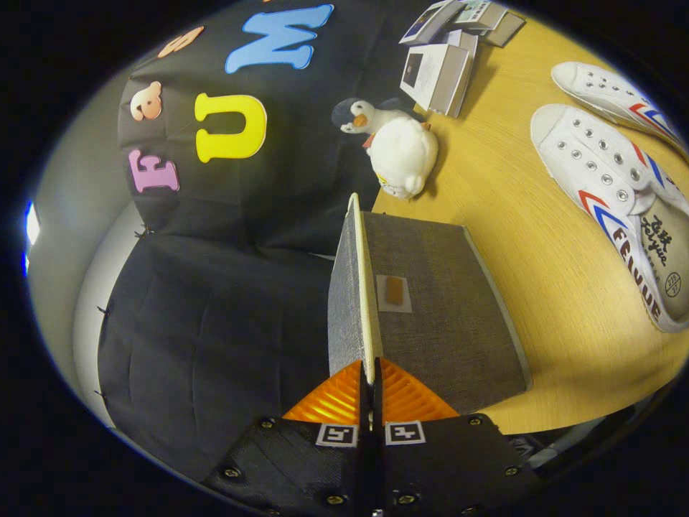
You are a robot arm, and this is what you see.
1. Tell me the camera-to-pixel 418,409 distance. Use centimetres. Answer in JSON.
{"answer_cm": 7.7}
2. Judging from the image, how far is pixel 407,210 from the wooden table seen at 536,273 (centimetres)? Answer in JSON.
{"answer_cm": 40.5}
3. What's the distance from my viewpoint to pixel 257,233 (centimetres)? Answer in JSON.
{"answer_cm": 107.6}
